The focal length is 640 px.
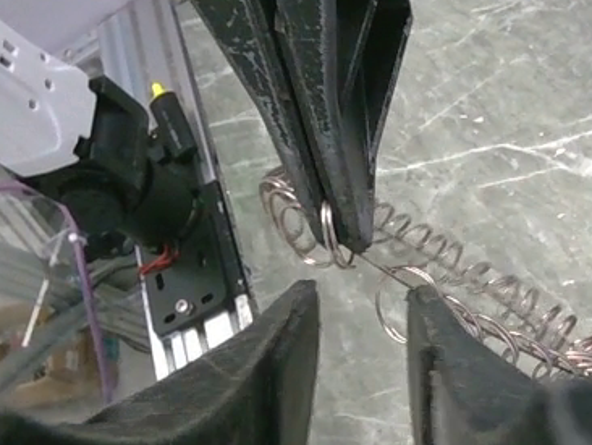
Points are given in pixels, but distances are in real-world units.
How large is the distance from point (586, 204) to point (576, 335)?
89 mm

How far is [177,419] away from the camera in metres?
0.076

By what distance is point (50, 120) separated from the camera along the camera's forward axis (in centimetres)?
40.1

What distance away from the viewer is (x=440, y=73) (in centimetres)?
49.7

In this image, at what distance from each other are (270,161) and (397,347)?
20.1 cm

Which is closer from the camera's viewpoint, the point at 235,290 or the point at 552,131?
the point at 552,131

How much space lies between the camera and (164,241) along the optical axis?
530 millimetres

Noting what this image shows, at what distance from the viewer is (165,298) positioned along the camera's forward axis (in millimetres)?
523

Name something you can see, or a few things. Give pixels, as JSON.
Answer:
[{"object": "small split ring", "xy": [395, 313]}]

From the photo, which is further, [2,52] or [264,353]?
[2,52]

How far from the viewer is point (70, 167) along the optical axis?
16.75 inches

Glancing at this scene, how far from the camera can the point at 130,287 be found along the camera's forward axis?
1.944 feet

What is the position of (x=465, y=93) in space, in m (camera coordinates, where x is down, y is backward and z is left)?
(-0.100, -0.479, -0.131)

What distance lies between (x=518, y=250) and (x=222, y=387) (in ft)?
1.186

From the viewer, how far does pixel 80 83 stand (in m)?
0.427

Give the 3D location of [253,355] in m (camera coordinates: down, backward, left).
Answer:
(0.020, -0.100, 0.006)

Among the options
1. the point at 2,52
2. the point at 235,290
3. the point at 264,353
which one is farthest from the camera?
the point at 235,290

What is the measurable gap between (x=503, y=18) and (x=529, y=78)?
0.209ft
